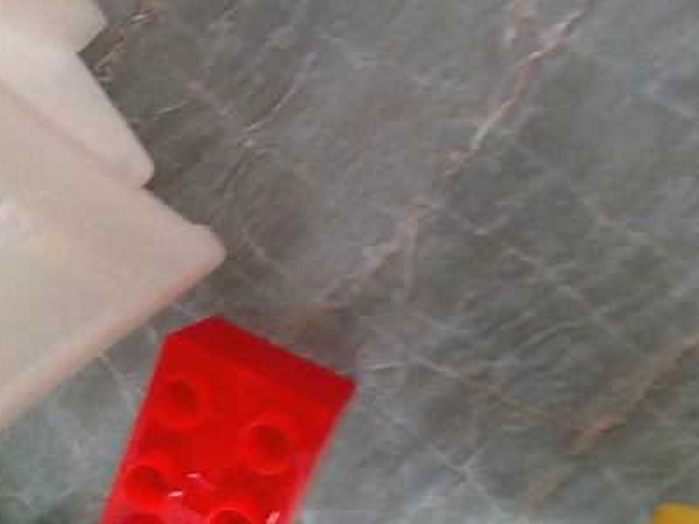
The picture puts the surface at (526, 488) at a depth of 12 cm.
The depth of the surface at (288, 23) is 12 cm.
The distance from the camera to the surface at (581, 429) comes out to 12 cm.
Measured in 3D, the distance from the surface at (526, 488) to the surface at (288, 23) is 9 cm.
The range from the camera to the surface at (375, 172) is 12 cm.
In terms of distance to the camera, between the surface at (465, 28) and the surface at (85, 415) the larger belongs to the surface at (85, 415).
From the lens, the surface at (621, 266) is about 11 cm away.
